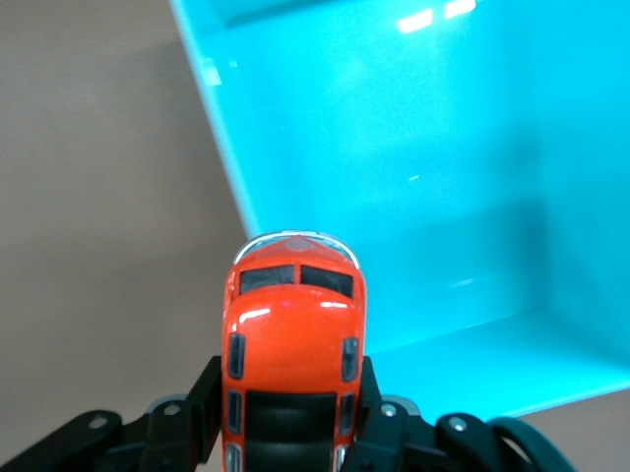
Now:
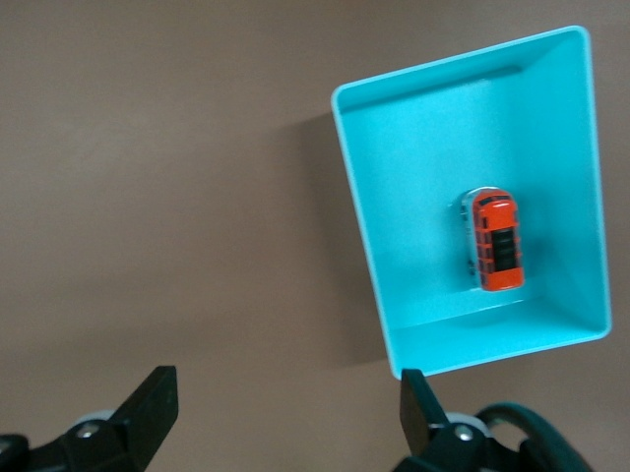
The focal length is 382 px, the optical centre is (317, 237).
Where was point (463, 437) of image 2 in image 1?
on the gripper
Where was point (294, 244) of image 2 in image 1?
[182, 247]
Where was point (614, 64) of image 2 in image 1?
out of view
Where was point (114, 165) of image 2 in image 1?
out of view
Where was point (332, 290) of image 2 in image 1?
hidden
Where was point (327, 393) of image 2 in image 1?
hidden
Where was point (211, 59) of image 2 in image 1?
out of view
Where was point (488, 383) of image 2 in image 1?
hidden
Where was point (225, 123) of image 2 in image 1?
[35, 47]
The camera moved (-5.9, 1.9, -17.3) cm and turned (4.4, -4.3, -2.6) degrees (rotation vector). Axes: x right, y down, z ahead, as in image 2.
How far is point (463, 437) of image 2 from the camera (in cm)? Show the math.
In image 1: it moves with the camera, so can't triangulate
Depth by eye ≈ 10.2 cm
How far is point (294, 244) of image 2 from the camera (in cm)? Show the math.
In image 1: (182, 247)
Lens distortion: small
Without the rotation = (182, 247) rotated by (-4.4, 4.3, 2.6) degrees = (212, 271)
Disparity in x = 212 − 294 = -82 px
Pixels from centre = 212 − 317 = -105 px
Depth = (focal length × move right − pixels from centre × move ahead) / disparity = (382 × (-5.9) − (-105) × (-17.3)) / (-82) = (-2253.8 − 1816.5) / (-82) = -4070.3 / (-82) = 49.6 cm
